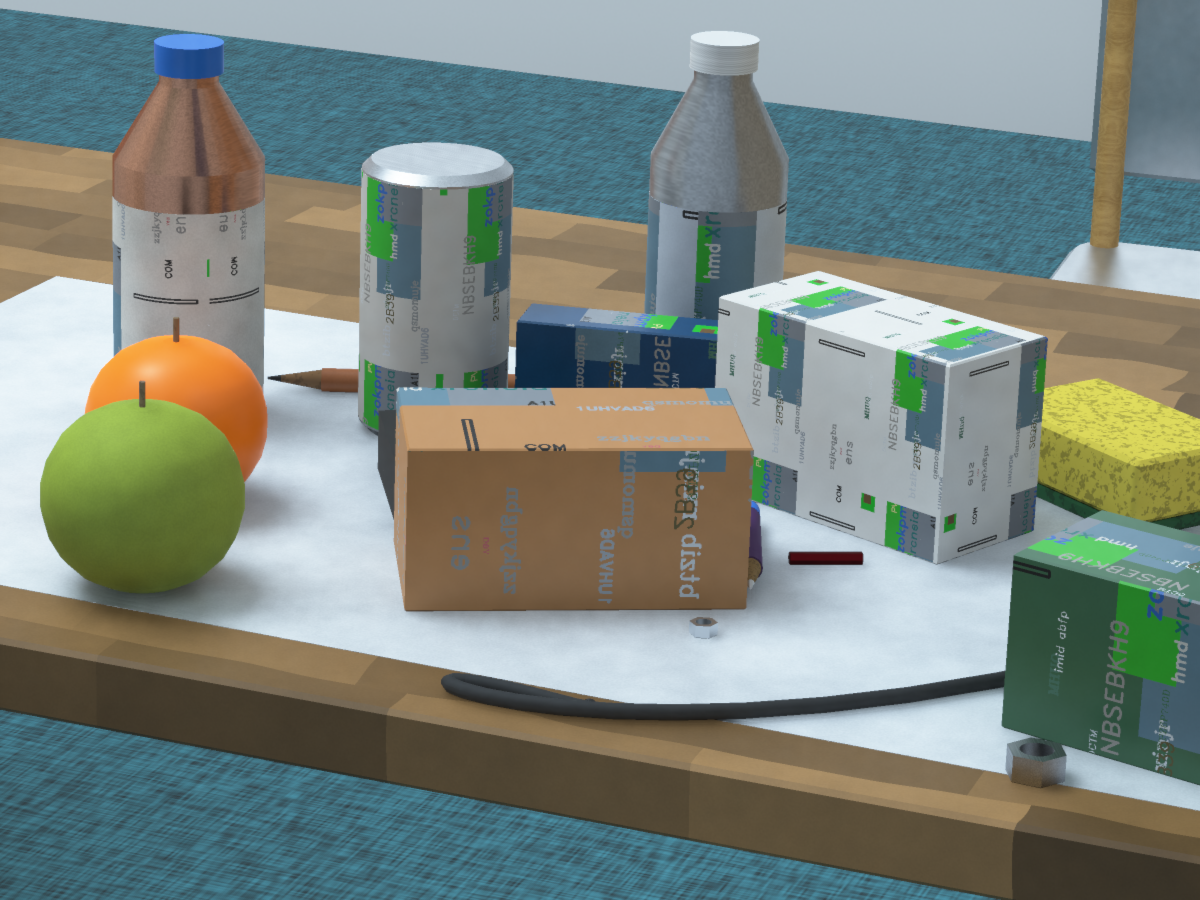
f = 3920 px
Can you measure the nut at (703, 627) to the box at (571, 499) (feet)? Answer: 0.2 ft
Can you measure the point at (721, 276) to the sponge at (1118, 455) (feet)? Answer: 0.7 ft
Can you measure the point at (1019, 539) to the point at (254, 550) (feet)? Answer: 1.0 ft
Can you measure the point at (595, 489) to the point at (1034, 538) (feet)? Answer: 0.7 ft
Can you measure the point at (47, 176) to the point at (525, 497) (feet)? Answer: 2.3 ft
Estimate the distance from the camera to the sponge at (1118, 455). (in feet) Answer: Somewhere near 5.3 ft.
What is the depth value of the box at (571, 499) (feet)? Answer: Looks like 5.0 ft.
